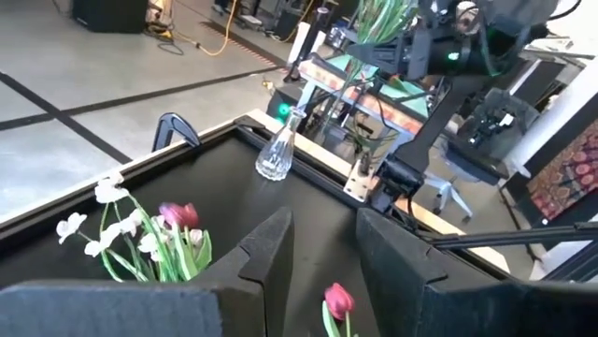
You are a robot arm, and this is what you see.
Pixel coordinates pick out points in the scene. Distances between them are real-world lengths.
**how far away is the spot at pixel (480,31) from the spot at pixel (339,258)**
15.0 inches

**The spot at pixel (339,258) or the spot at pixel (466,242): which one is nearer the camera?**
the spot at pixel (339,258)

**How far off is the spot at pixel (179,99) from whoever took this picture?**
102.0 inches

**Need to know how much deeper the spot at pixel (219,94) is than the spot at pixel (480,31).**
104.1 inches

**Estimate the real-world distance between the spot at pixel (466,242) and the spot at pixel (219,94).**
110.4 inches

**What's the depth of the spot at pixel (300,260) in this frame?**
18.6 inches

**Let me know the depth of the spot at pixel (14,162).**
56.3 inches

